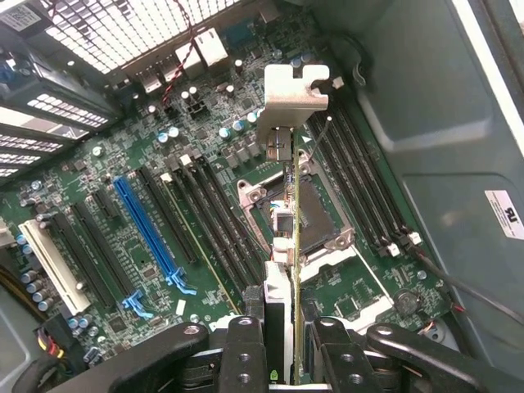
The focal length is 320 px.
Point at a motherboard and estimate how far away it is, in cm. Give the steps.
Location: (159, 217)
Edges: (40, 309), (380, 152)
Apparent size = sqrt((380 - 40)**2 + (309 - 152)**2) = 374 px
Physical size ~ 31.8 cm
Distance from the camera = focal length * physical size / apparent size = 320 * 31.8 / 374 = 27.2 cm
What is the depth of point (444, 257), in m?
0.27
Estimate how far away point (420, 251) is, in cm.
26.4
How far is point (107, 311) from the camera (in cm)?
27.8
